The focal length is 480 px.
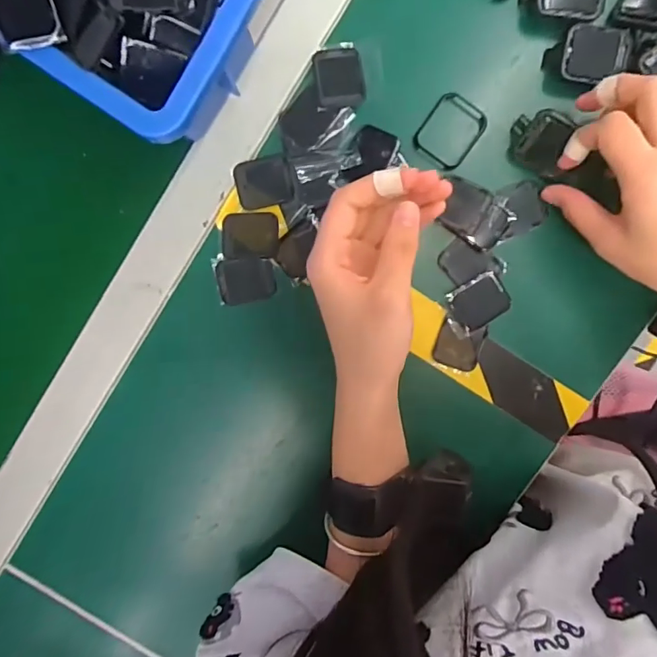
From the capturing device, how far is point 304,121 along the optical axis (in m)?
0.333

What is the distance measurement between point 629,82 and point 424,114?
12.0 centimetres

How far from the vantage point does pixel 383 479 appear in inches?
11.73

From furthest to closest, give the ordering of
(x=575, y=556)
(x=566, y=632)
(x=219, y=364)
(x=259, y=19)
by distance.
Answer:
(x=219, y=364) > (x=259, y=19) > (x=575, y=556) > (x=566, y=632)

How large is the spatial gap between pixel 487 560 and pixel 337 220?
0.216 metres

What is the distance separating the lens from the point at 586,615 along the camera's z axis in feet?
0.711

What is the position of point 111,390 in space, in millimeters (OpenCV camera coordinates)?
(-162, 47, 361)

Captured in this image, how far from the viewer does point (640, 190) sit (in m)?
0.268

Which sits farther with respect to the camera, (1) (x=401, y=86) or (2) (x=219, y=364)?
(2) (x=219, y=364)

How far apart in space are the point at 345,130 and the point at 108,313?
0.211 meters

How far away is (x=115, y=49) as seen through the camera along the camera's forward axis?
26.5 cm

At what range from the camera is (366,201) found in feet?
0.875

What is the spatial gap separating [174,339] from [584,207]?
0.294 meters

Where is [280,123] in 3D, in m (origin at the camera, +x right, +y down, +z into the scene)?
(-0.033, -0.142, 0.335)

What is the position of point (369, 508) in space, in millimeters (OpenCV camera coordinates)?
(25, 109, 295)

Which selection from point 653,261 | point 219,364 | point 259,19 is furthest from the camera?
point 219,364

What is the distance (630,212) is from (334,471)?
231 mm

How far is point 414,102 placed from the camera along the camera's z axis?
0.330 m

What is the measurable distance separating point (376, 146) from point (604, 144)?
0.138 meters

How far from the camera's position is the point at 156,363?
367mm

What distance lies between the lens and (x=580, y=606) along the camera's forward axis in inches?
8.75

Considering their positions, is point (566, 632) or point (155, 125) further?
point (155, 125)

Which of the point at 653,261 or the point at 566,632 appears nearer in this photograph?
the point at 566,632
